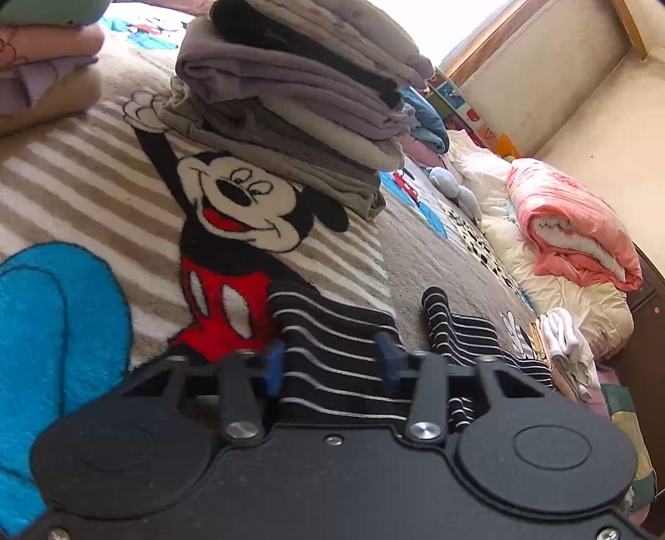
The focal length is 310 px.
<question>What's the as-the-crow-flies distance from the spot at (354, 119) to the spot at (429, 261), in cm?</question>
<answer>20 centimetres</answer>
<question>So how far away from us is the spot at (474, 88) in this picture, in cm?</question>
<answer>137 centimetres</answer>
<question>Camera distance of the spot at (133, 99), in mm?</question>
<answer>202 millimetres</answer>
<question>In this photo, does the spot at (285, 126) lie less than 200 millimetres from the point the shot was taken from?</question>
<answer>Nope</answer>
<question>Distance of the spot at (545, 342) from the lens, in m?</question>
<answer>0.52 metres</answer>
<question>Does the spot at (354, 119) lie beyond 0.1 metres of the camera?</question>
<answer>Yep</answer>
